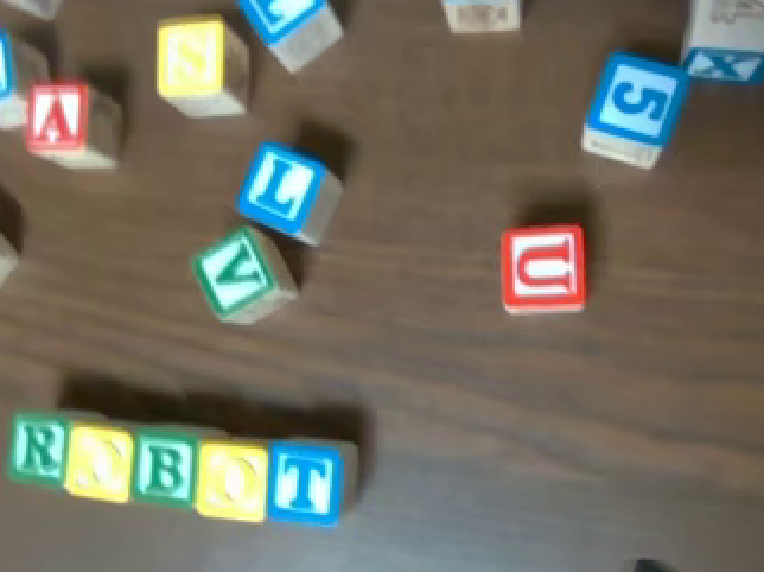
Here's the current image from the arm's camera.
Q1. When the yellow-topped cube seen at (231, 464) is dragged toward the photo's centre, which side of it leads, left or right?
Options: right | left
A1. right

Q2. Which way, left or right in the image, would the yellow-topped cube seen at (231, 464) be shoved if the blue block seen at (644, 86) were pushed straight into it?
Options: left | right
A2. left

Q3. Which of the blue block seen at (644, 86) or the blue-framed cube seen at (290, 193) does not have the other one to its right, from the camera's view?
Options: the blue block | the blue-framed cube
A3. the blue block

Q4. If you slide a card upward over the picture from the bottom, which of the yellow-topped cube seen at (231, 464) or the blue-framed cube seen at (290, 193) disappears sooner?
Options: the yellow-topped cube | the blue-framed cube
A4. the yellow-topped cube

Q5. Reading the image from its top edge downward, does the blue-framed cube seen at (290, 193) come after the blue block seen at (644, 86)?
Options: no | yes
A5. yes

